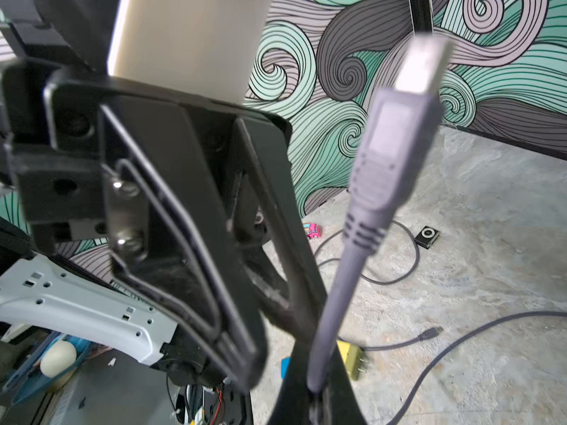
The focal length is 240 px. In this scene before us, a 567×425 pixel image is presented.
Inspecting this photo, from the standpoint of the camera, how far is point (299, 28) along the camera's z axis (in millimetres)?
510

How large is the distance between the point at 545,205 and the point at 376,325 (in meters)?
0.360

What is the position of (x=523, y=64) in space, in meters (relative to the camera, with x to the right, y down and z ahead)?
(0.468, -0.269, 0.407)

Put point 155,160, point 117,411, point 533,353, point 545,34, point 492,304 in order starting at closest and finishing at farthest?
point 155,160, point 533,353, point 492,304, point 545,34, point 117,411

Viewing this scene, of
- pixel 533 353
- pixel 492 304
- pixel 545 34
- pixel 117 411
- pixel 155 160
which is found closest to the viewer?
pixel 155 160

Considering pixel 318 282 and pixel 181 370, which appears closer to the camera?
pixel 318 282

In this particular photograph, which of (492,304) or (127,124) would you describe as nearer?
(127,124)

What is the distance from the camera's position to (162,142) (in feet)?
0.243

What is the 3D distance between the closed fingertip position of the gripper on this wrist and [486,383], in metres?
0.335

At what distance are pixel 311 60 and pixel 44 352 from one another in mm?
942

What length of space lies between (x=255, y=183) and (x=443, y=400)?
369mm

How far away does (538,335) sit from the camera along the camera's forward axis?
0.892ft

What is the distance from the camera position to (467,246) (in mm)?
392

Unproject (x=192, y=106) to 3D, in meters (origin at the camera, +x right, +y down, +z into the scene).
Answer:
(-0.031, -0.035, 0.087)

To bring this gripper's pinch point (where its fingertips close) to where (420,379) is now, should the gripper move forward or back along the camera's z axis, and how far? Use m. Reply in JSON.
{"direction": "forward", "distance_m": 0.214}

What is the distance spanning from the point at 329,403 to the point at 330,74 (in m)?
0.624

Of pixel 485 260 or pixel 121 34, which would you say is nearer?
pixel 121 34

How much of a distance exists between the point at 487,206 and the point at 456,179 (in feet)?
0.332

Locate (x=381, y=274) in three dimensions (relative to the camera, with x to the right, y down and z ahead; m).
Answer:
(0.191, 0.111, 0.443)

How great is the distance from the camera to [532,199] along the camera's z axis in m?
0.387

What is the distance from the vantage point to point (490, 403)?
0.259 meters

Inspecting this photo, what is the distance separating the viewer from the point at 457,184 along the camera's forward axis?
0.491m

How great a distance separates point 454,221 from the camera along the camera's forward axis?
1.434 feet

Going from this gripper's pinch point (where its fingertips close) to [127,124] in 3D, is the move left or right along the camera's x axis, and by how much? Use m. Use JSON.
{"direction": "left", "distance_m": 0.055}

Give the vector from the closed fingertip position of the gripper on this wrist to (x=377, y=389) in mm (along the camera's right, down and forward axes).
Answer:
(123, 184, 232)

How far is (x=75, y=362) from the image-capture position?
0.632 m

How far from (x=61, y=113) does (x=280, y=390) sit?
0.100 m
